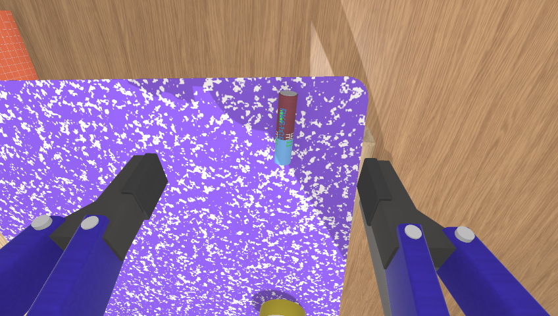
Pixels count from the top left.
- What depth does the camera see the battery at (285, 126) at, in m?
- ~0.144 metres
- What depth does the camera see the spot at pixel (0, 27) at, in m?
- ~0.778 metres
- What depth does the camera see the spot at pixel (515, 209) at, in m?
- ~0.928 metres
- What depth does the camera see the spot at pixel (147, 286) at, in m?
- ~0.263 metres
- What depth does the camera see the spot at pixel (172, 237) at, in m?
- ~0.220 metres
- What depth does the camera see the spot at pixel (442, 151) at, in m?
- ~0.852 metres
